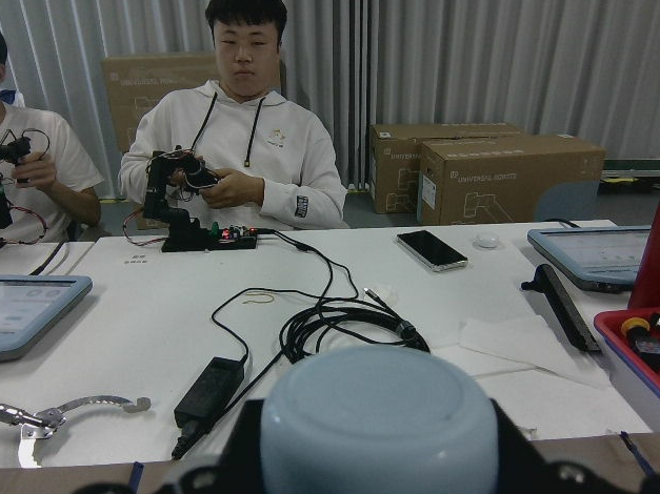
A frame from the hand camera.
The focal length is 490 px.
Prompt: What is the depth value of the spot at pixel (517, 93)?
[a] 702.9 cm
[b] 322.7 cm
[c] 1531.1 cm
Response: b

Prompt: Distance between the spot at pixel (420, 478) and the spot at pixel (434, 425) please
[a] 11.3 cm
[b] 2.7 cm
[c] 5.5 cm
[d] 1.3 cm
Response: d

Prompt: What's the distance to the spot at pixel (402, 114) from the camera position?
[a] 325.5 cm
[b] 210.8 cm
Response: a

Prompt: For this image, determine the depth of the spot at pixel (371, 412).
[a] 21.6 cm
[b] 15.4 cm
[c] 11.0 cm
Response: c

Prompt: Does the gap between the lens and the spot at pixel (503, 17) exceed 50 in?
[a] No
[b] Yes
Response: b

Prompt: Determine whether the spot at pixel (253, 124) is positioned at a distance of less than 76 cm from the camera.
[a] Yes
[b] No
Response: b

